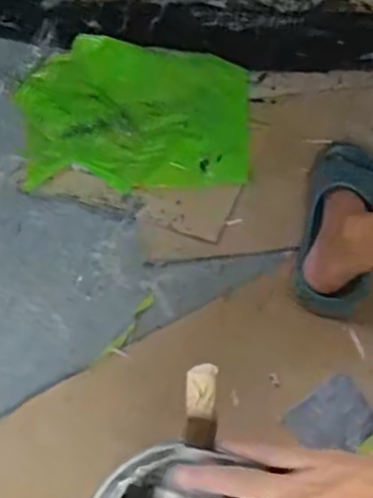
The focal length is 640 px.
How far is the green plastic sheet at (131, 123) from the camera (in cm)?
101.9
